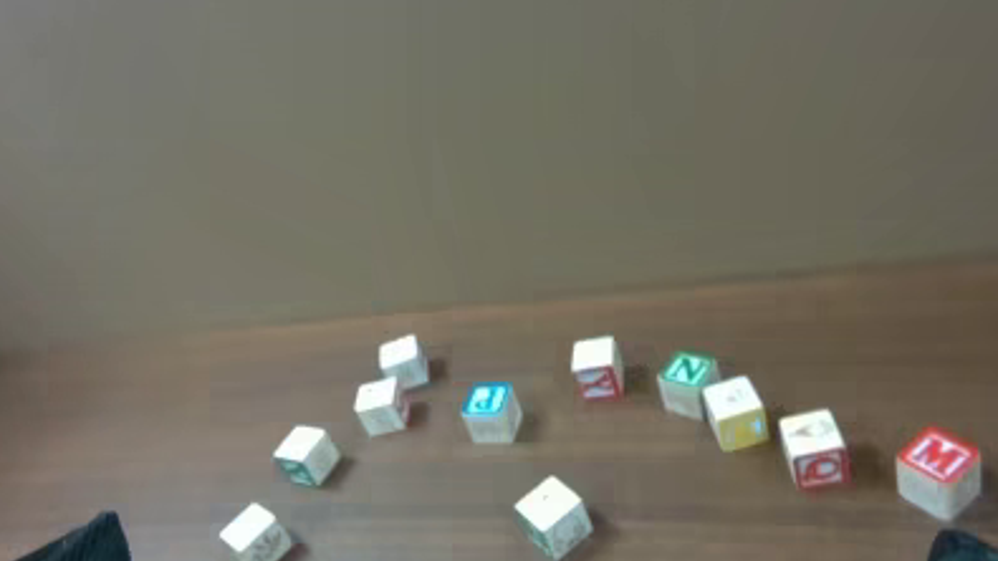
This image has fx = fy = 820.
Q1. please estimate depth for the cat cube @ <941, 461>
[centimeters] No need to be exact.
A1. 43 centimeters.

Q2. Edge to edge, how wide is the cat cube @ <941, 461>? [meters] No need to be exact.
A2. 0.04 meters.

